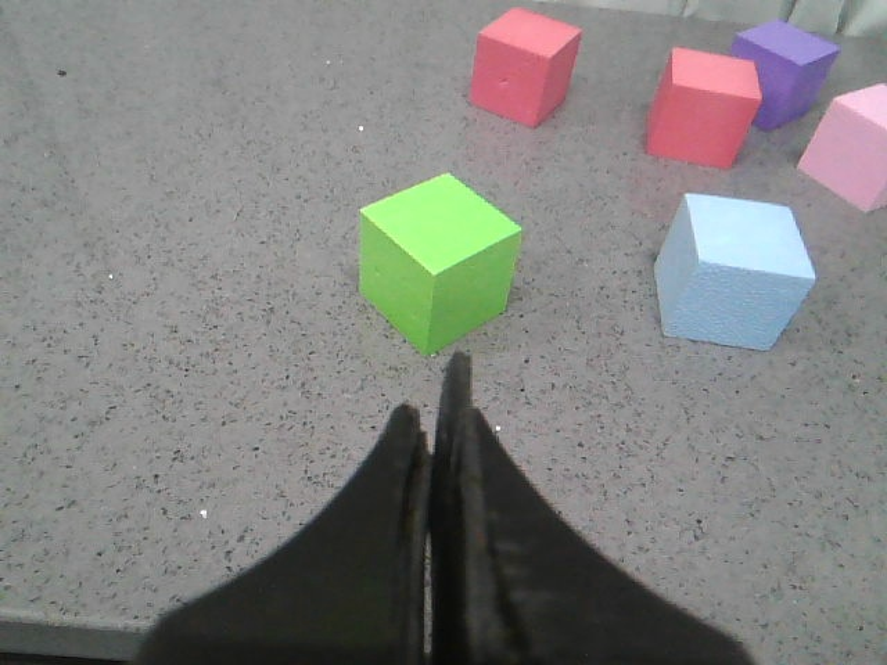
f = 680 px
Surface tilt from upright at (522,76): 1°
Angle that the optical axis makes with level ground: 48°
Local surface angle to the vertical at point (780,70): 1°
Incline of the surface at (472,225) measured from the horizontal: 0°
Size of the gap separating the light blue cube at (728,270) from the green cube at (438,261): 8.8 cm
